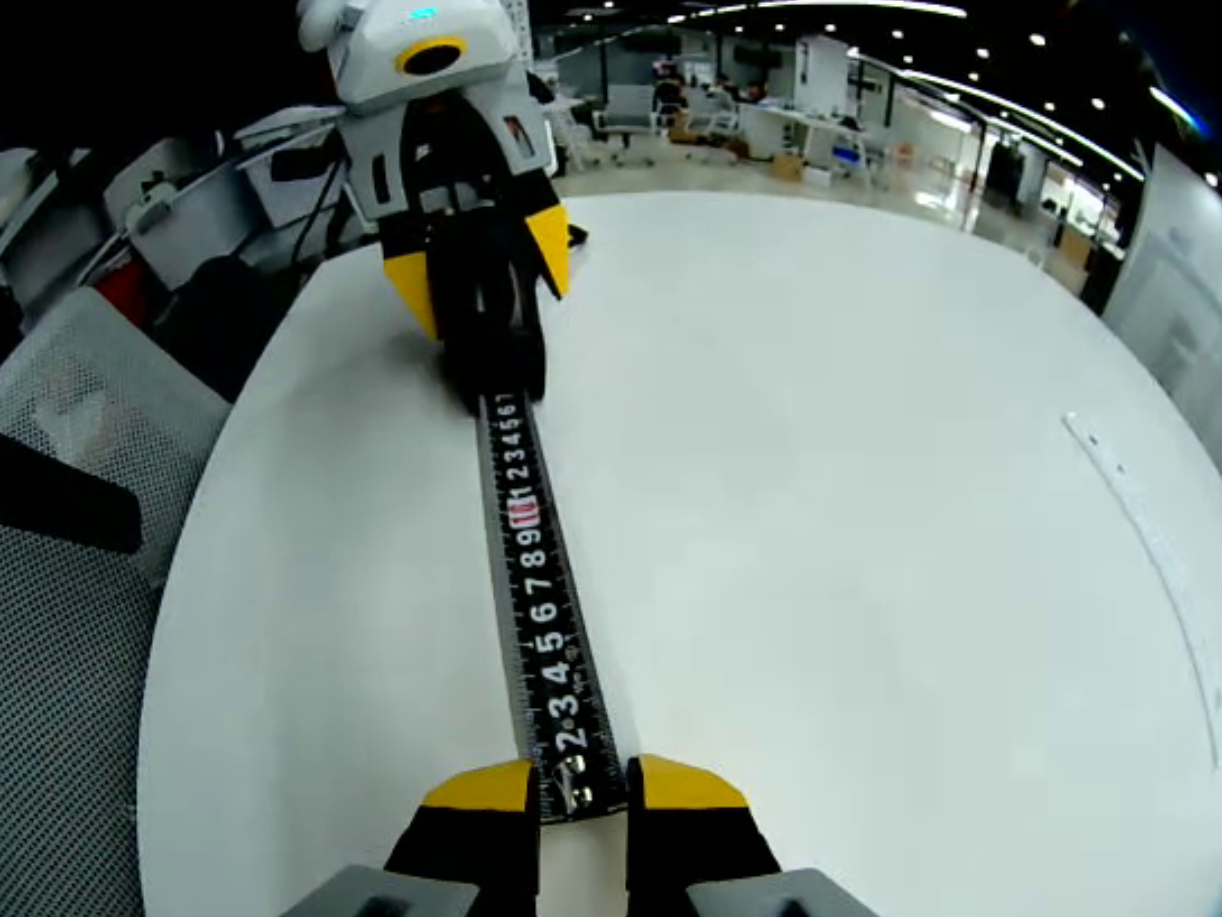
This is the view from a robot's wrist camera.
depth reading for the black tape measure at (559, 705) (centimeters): 12.6
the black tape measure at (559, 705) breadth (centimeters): 2.4
